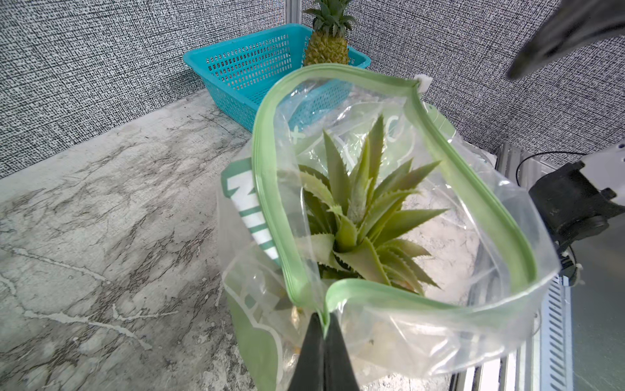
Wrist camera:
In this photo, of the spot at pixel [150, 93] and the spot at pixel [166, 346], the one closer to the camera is the spot at pixel [166, 346].
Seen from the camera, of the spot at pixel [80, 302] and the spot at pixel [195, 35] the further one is the spot at pixel [195, 35].
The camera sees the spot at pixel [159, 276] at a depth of 29.2cm.
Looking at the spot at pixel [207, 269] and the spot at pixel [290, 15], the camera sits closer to the spot at pixel [207, 269].
